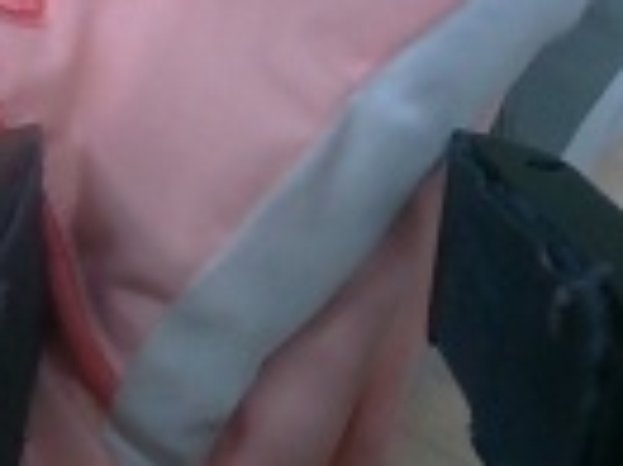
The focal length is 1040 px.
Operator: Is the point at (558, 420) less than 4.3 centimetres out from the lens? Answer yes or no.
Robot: No.
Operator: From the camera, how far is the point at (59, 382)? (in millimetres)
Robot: Approximately 91 millimetres.
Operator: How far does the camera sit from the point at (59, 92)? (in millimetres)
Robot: Approximately 93 millimetres.
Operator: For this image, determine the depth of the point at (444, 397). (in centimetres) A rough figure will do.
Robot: Approximately 17 centimetres.
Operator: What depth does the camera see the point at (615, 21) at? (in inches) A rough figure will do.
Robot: Approximately 6 inches.
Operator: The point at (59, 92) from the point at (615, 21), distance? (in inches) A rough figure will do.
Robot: Approximately 4 inches.
